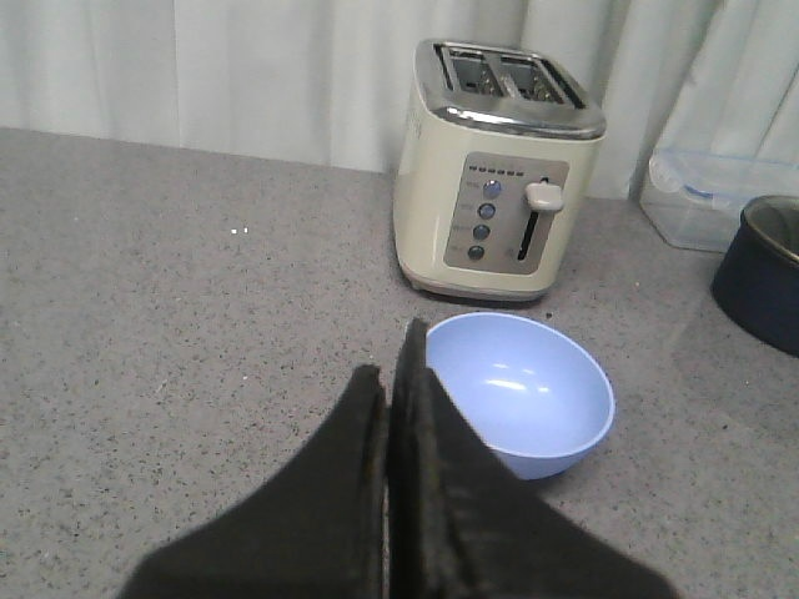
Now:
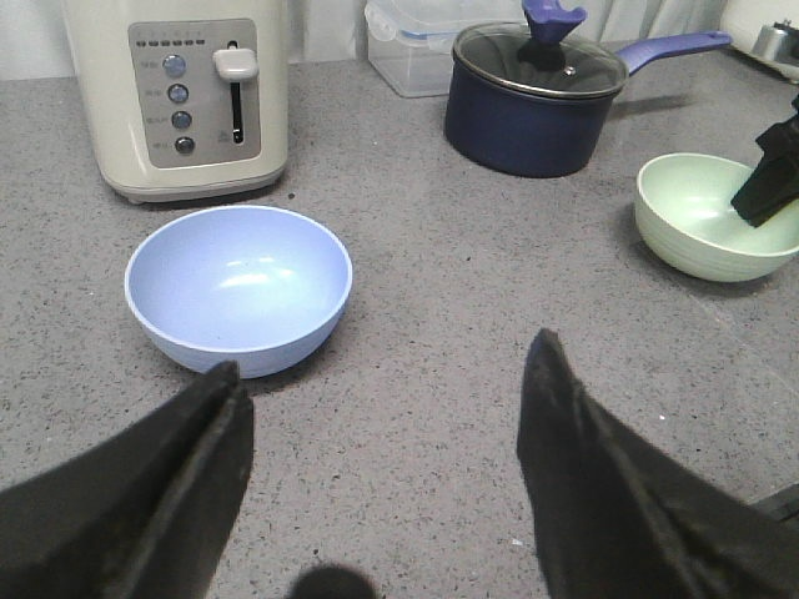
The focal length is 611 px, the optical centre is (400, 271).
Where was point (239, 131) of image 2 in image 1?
[524, 250]
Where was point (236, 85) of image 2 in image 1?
[536, 213]
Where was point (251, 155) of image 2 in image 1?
[527, 272]
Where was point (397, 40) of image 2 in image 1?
[679, 193]
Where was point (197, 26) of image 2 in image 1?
[522, 162]
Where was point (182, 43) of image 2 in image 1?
[505, 172]
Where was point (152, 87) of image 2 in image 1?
[468, 202]
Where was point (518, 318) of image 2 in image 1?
[775, 508]
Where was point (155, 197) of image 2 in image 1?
[434, 288]
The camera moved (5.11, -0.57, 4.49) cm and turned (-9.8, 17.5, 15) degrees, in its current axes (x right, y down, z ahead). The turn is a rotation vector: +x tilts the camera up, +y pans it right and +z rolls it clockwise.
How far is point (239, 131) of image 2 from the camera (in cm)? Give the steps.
In image 1: (524, 250)
Lens distortion: small
With the camera's turn undone = (524, 250) rotated by (9.8, -17.5, -15) degrees = (314, 138)
Disparity in x = 314 − 239 = 75 px
Pixels from centre = 314 − 400 = -86 px
Depth = (focal length × move right − pixels from centre × move ahead) / disparity = (611 × 5.11 − (-86) × 4.49) / 75 = (3122.21 − (-386.14)) / 75 = 3508.35 / 75 = 46.8 cm
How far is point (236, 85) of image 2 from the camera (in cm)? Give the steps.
In image 1: (536, 213)
Lens distortion: small
With the camera's turn undone = (536, 213) rotated by (9.8, -17.5, -15) degrees = (316, 97)
Disparity in x = 316 − 236 = 80 px
Pixels from centre = 316 − 400 = -84 px
Depth = (focal length × move right − pixels from centre × move ahead) / disparity = (611 × 5.11 − (-84) × 4.49) / 80 = (3122.21 − (-377.16)) / 80 = 3499.37 / 80 = 43.7 cm
